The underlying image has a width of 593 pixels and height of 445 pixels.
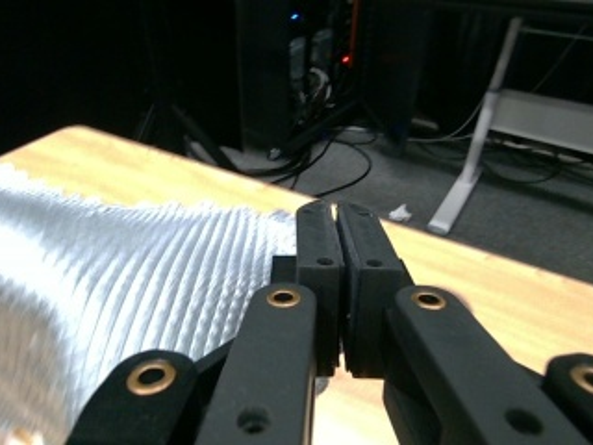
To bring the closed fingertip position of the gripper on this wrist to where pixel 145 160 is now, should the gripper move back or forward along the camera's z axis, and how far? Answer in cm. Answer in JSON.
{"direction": "forward", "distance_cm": 38.1}

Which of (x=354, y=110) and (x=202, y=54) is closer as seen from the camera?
(x=202, y=54)

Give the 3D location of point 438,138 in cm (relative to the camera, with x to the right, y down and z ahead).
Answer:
(62.2, -37.0, 175.8)

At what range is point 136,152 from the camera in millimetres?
510

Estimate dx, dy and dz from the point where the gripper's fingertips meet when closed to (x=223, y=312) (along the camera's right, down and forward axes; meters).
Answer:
(-0.030, 0.017, 0.001)

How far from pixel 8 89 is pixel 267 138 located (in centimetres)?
84.6

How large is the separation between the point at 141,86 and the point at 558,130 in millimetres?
1382

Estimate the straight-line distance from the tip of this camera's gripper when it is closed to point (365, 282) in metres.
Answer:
0.034

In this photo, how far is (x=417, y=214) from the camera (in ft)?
4.594

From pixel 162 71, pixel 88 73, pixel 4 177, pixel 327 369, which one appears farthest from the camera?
pixel 162 71

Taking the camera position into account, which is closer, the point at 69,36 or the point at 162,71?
the point at 69,36

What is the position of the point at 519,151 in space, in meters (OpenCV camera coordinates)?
(0.957, -0.306, 1.708)

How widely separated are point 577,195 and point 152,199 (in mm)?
1582

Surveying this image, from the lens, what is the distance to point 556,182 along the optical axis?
1540mm

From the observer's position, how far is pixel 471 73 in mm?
1636

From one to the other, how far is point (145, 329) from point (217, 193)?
1.126 feet

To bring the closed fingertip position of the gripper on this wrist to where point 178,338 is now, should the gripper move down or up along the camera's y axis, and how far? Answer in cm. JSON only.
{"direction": "down", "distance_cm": 2.2}

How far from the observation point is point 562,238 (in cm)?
129.5

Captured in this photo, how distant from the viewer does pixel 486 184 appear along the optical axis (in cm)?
153.5

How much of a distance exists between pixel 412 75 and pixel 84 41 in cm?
102.1

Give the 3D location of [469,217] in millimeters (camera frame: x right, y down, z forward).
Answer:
(600, -16, 1384)

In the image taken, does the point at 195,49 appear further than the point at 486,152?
No

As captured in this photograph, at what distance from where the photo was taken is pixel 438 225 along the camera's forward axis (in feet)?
4.261

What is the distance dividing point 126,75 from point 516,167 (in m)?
1.502

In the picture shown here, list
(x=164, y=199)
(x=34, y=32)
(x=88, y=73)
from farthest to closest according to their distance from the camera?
1. (x=88, y=73)
2. (x=34, y=32)
3. (x=164, y=199)

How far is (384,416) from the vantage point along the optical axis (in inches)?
9.76

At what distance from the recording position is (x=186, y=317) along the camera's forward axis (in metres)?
0.109
